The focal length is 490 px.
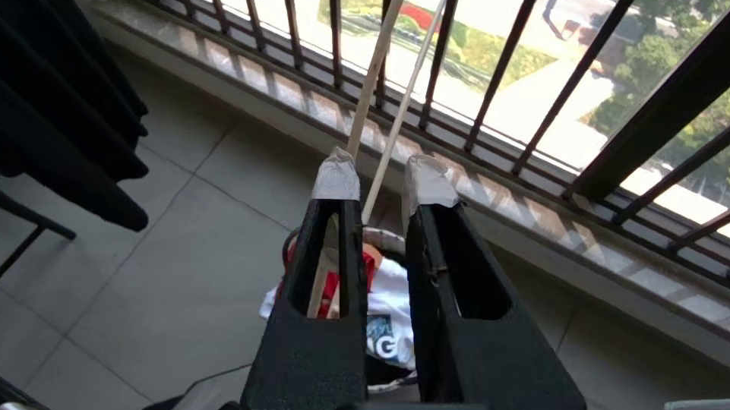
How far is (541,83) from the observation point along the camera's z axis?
0.964 m

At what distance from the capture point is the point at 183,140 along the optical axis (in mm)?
1578

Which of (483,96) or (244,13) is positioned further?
(244,13)

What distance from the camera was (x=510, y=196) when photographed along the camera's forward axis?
47.88 inches

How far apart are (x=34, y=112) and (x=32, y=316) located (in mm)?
969

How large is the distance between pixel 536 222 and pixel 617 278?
21.1cm

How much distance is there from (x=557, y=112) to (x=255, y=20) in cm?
76.5

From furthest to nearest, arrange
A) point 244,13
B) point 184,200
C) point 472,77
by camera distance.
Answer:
point 184,200, point 244,13, point 472,77

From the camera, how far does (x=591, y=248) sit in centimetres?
117.0

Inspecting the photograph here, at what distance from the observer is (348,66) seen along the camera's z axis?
4.139 ft

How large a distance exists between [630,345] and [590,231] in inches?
15.20

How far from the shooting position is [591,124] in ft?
3.328

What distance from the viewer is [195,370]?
133.1 centimetres

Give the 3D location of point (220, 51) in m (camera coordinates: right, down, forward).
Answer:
(-0.414, -0.442, 1.380)

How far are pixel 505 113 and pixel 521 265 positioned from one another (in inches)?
19.75

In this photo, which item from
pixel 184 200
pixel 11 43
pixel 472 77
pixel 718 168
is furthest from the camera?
pixel 184 200

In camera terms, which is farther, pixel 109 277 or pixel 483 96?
pixel 109 277

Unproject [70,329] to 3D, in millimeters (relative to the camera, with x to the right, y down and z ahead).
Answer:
(-833, 350, 1366)

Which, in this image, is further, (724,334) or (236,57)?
(236,57)

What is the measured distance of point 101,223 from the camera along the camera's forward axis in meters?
1.479

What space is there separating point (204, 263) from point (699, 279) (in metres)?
1.241

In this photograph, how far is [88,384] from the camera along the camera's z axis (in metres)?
1.315

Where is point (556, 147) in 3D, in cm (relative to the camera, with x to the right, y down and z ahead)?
(43.2, -13.2, 113.9)
